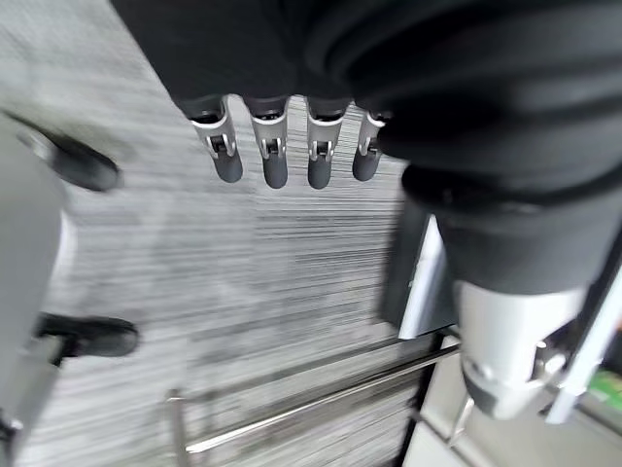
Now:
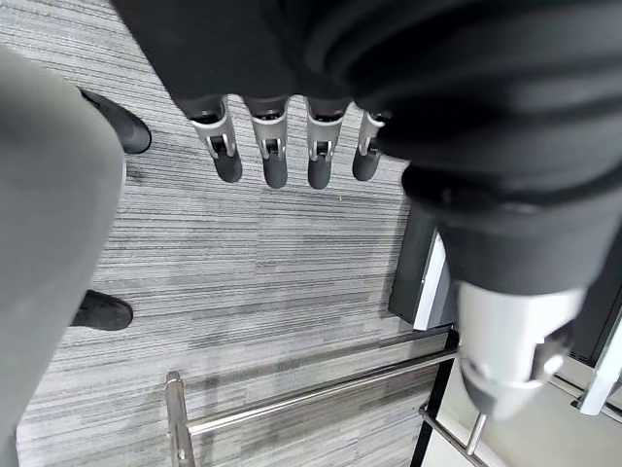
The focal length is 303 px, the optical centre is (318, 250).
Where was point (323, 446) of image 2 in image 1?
[316, 443]
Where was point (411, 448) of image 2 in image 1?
[398, 439]
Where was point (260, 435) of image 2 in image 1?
[256, 438]
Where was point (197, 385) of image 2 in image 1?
[197, 399]
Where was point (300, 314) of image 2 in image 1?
[294, 327]
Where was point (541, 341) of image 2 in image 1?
on the gripper
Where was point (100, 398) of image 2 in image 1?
[105, 417]
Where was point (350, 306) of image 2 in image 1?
[341, 316]
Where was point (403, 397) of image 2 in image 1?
[391, 394]
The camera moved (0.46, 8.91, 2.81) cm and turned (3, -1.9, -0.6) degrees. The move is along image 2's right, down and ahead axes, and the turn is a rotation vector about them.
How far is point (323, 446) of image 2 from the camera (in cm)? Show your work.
Match in image 1: (316, 443)
Lens distortion: small
Corrected for the turn = (316, 443) rotated by (-3, 1.9, 0.6) degrees = (324, 466)
Parallax in y = 466 - 446 = 20 px
Pixels from centre = 466 - 250 = 216 px
Depth = (focal length × move down - pixels from centre × move ahead) / parallax = (303 × 8.91 - 216 × 2.81) / 20 = (2699.73 - 606.96) / 20 = 2092.77 / 20 = 104.6 cm
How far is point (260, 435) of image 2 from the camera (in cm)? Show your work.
Match in image 1: (256, 438)
Lens distortion: small
Corrected for the turn = (256, 438) rotated by (-3, 1.9, 0.6) degrees = (262, 459)
Parallax in y = 459 - 435 = 24 px
Pixels from centre = 459 - 250 = 209 px
Depth = (focal length × move down - pixels from centre × move ahead) / parallax = (303 × 8.91 - 209 × 2.81) / 24 = (2699.73 - 587.29) / 24 = 2112.44 / 24 = 88.0 cm
